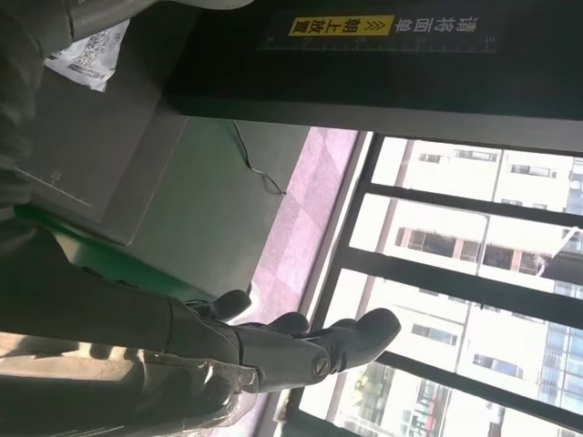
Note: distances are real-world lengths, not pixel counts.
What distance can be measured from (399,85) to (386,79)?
12mm

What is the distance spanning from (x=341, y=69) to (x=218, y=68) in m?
0.126

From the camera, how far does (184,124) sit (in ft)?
1.407

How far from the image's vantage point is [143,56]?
1.195ft

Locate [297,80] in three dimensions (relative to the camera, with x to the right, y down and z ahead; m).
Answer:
(0.005, -0.113, 0.323)

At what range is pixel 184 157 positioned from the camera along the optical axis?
44.6 centimetres

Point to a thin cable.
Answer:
(255,170)

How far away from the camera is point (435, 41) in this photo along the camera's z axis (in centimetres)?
28.2

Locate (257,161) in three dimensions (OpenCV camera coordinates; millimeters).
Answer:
(-51, -85, 589)

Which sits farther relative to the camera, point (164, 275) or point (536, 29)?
point (164, 275)

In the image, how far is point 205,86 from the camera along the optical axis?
0.368m

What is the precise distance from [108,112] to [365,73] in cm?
22.2

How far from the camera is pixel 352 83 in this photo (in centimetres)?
29.8

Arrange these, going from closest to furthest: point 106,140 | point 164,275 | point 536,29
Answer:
point 536,29, point 106,140, point 164,275

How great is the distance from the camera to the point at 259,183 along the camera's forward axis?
2.008 feet

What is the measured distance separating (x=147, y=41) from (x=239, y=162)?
0.211m

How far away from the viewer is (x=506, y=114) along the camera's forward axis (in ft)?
0.794

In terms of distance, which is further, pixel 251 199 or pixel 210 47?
pixel 251 199
